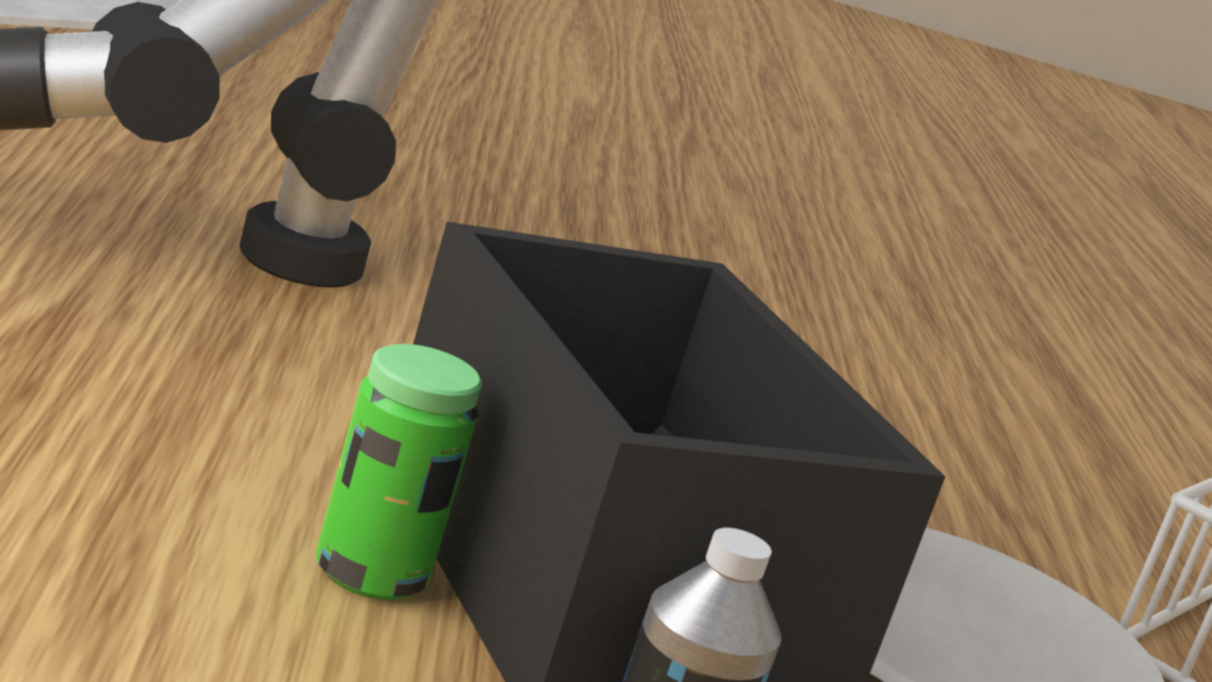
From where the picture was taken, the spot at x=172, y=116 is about 1.40 meters away.
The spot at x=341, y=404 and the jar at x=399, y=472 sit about 0.28 meters from each other.
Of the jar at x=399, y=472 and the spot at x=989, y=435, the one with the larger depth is the spot at x=989, y=435.
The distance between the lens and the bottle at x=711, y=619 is 0.98 meters.
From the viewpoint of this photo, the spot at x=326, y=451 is 1.30 meters away.
